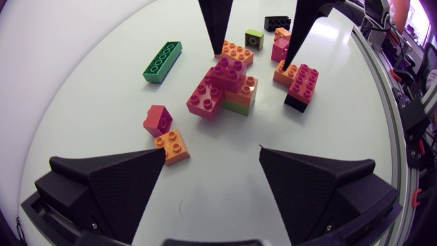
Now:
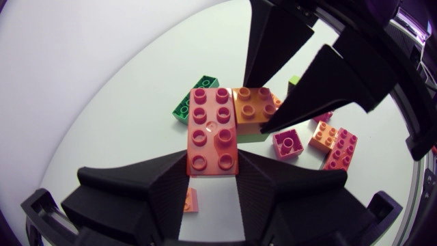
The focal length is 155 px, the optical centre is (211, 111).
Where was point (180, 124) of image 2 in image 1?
[151, 84]
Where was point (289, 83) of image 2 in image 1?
[246, 34]
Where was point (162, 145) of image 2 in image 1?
[137, 106]
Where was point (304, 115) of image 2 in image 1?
moved
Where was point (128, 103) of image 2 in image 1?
[93, 84]
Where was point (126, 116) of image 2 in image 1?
[93, 95]
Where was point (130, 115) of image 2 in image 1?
[97, 93]
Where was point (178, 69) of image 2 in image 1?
[140, 46]
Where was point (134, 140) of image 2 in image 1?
[105, 112]
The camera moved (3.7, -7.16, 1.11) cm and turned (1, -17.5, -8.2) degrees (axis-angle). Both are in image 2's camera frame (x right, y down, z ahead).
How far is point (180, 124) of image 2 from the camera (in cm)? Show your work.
In image 1: (151, 84)
Lens distortion: small
With the camera's turn undone = (151, 84) rotated by (-1, 17.5, 8.2) degrees = (205, 84)
Parallax in y = 84 - 124 = -40 px
Pixels from centre = 84 - 111 = -27 px
Depth = (focal length * move down - pixels from centre * move ahead) / parallax = (155 * (-7.16) - (-27) * 1.11) / (-40) = (-1109.8 - (-29.97)) / (-40) = -1079.83 / (-40) = 27.0 cm
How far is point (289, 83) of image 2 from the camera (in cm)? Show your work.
In image 1: (246, 34)
Lens distortion: too large to triangulate
Depth by eye: about 21.2 cm
